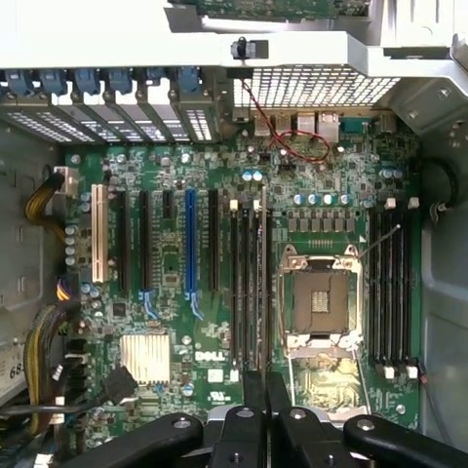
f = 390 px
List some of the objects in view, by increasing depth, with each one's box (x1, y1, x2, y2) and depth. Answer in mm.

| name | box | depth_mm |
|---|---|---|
| yellow black cable bundle | [24, 301, 78, 435] | 272 |
| yellow black cable bundle | [24, 173, 65, 241] | 282 |
| black cable connector | [43, 172, 65, 190] | 293 |
| silver heatsink | [120, 334, 171, 384] | 345 |
| metal CPU socket | [292, 271, 349, 334] | 349 |
| green circuit board | [66, 119, 419, 447] | 351 |

